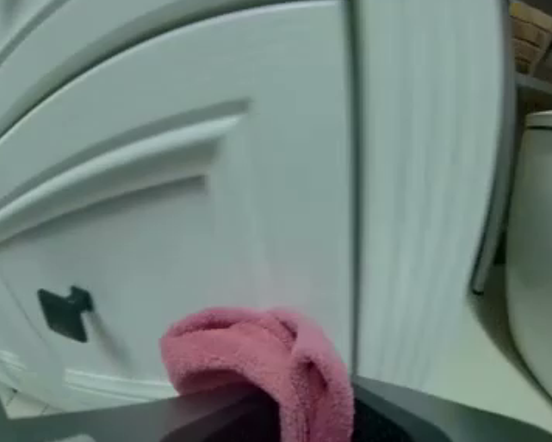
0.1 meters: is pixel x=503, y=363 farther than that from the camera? yes
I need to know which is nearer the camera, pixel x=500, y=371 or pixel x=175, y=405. pixel x=175, y=405
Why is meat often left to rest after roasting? To help it keep its juices
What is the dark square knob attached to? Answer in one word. Cabinet
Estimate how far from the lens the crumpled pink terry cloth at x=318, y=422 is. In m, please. 0.067 meters
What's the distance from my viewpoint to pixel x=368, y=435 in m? 0.056 meters
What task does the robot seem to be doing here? It seems to be wiping down the front of a white cabinet.
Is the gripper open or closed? Closed on a cloth
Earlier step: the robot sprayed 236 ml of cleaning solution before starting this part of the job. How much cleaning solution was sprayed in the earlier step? The robot sprayed 236 ml of cleaning solution.
